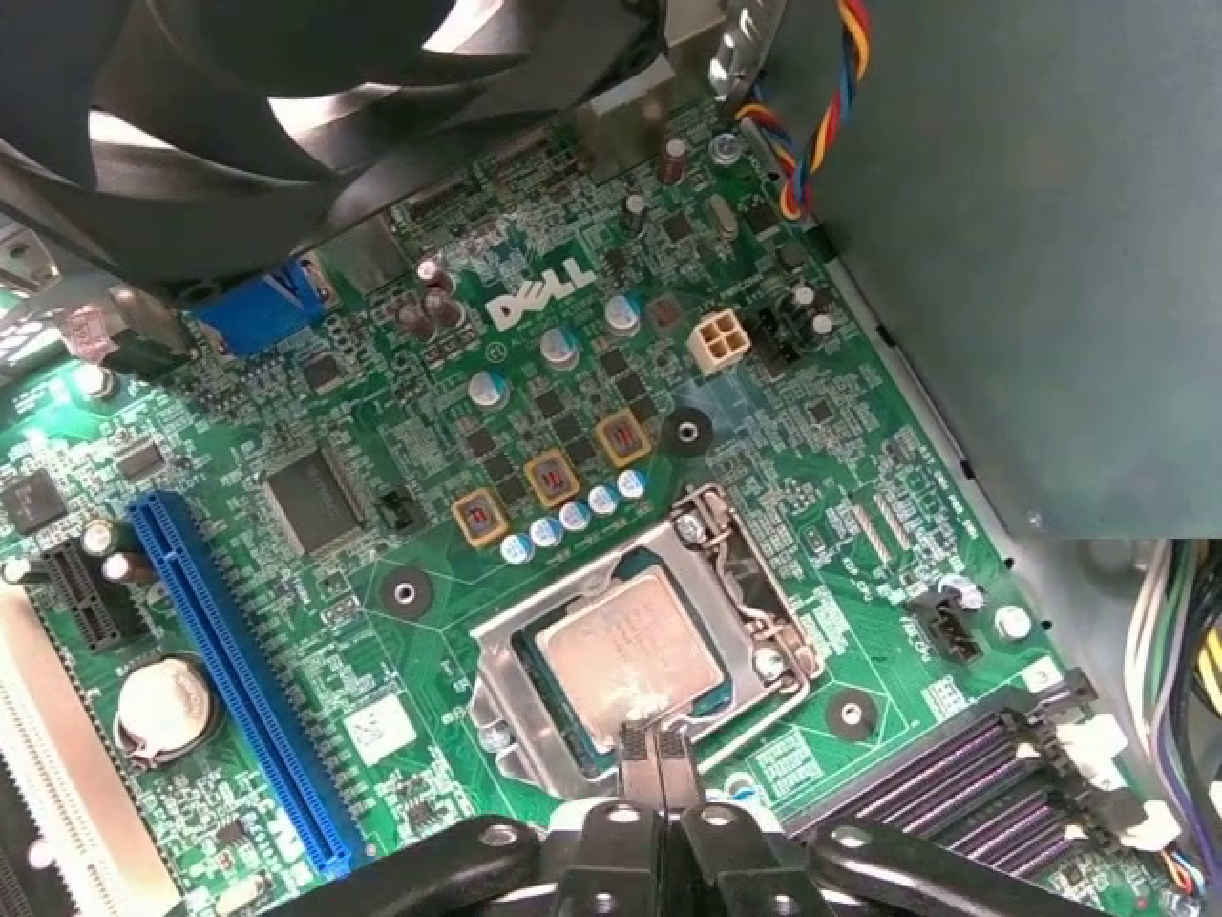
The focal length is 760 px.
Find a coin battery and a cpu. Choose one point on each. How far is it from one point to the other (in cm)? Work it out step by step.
Coin battery: at (163, 709), depth ≈ 16.3 cm
Cpu: at (629, 652), depth ≈ 16.6 cm
Difference across the image ≈ 10.2 cm
Depth difference = 16.6 − 16.3 = 0.3 cm
Total distance = √(difference across the image² + depth difference²) = √(10.2² + 0.3²) = 10.2 cm
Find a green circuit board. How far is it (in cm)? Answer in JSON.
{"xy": [346, 575], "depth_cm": 17.3}
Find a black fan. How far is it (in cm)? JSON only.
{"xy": [289, 98], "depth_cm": 9.5}
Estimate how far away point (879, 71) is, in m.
0.142
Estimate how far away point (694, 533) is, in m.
0.174
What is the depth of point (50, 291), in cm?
14.3
